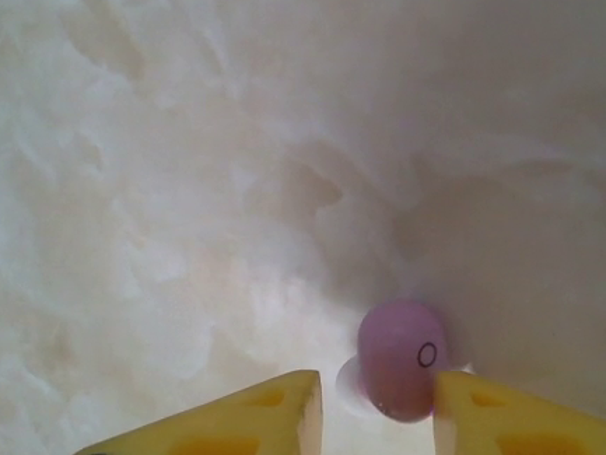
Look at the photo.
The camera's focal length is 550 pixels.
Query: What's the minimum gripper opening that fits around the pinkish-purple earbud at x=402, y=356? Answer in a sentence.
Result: The physical width of the pinkish-purple earbud at x=402, y=356 comes out to 0.6 in.
